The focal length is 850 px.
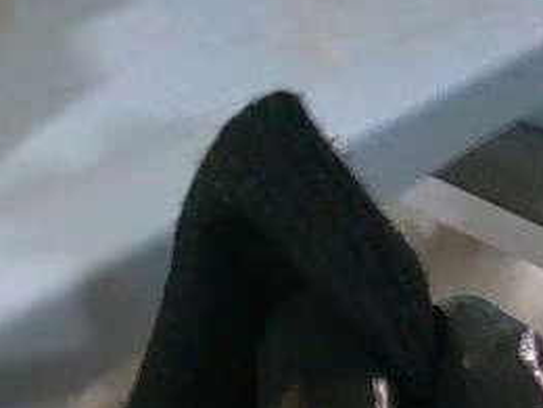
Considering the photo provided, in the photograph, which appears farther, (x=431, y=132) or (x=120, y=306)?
(x=431, y=132)

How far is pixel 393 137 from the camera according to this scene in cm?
30.1

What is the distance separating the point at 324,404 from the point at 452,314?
0.019 m

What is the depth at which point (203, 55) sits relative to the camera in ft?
0.997

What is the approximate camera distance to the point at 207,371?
0.323 feet

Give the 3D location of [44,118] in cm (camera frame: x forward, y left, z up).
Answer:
(25.3, 6.5, 2.4)

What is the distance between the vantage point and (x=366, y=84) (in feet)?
1.026

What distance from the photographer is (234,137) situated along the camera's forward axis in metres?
0.093

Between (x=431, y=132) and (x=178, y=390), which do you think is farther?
(x=431, y=132)

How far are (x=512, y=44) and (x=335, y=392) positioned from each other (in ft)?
1.083

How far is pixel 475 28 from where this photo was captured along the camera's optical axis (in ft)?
1.240

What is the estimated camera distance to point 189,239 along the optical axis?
0.326 ft

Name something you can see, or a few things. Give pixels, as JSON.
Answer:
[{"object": "black cloth", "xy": [293, 308]}]

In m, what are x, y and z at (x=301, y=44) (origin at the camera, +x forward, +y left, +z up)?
(0.329, -0.011, 0.060)

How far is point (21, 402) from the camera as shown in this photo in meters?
0.204

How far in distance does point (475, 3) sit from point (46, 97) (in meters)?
0.222

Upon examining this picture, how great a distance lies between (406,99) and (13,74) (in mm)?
134
